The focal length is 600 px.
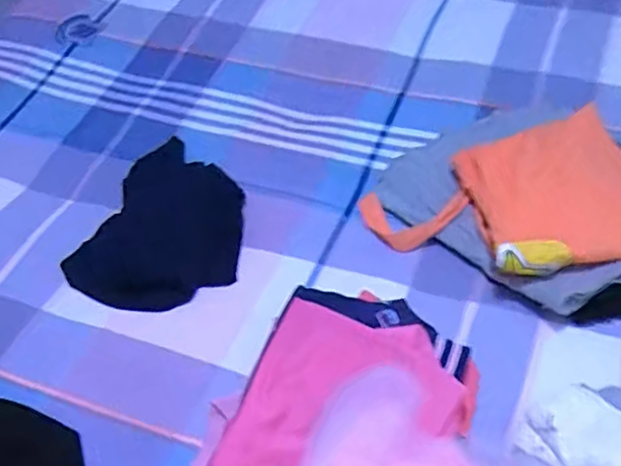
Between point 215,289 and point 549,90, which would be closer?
point 215,289

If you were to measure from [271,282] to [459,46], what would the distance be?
0.577 m

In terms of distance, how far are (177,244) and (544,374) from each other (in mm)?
502

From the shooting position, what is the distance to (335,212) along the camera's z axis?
34.39 inches

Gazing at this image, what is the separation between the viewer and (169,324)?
79.3 centimetres

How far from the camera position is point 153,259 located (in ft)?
2.712

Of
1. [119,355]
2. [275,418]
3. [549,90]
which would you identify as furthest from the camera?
[549,90]

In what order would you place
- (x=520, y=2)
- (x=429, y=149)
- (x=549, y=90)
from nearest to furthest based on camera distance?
(x=429, y=149), (x=549, y=90), (x=520, y=2)

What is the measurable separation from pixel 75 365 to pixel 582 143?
28.99 inches

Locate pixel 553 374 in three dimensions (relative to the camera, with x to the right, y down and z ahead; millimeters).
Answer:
(281, 164, 692)

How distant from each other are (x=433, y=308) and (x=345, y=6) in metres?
0.671

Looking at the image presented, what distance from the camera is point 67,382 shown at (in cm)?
80.1

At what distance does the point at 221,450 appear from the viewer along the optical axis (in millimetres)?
616

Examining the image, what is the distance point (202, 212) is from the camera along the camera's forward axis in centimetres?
87.6

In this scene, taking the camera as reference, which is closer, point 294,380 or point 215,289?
point 294,380

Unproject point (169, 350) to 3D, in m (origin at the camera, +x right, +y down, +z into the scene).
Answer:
(-0.185, 0.155, 0.792)

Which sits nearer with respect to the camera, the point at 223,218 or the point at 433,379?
the point at 433,379

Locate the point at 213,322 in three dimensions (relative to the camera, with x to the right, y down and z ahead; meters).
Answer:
(-0.128, 0.118, 0.795)

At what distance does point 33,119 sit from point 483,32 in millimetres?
811

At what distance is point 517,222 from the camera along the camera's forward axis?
2.550ft

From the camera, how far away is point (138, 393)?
32.64 inches

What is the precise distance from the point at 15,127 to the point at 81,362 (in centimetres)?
46.7

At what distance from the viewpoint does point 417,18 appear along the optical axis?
1126mm
